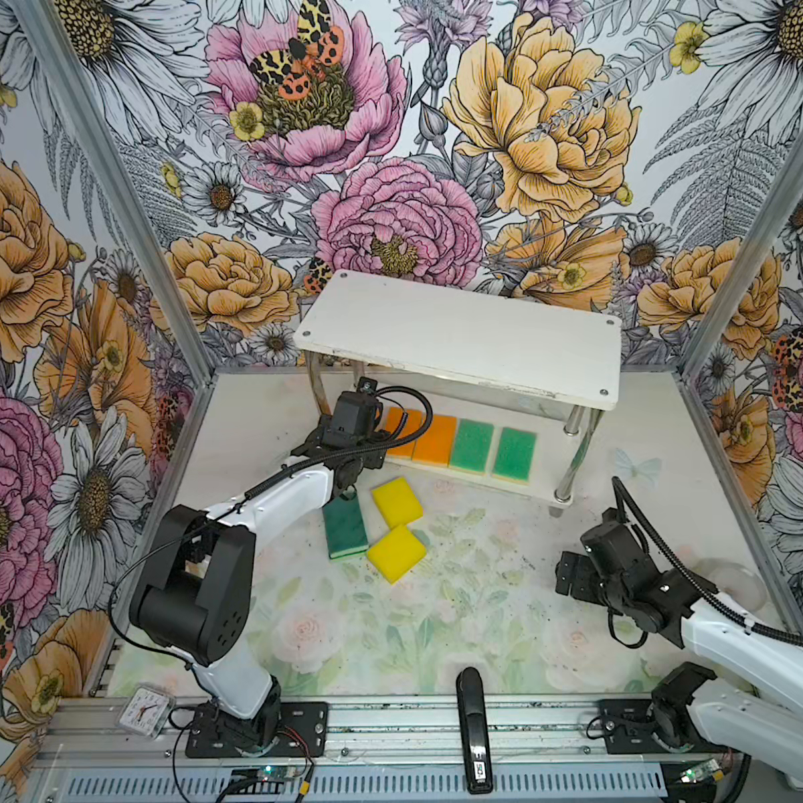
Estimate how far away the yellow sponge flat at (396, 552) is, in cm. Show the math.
Opposite edges: (377, 569), (416, 536)
Actual span ≈ 9.2 cm
Span in pixels = √((416 - 377)² + (569 - 536)²) = 51 px
Focal length ≈ 510 px
Depth = focal length · actual span / span in pixels = 510 · 9.2 / 51 = 92.0 cm
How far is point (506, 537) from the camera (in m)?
0.958
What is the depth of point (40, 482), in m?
0.746
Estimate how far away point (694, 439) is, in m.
1.133
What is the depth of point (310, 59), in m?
0.799
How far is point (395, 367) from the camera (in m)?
0.776
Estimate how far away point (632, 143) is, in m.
0.892
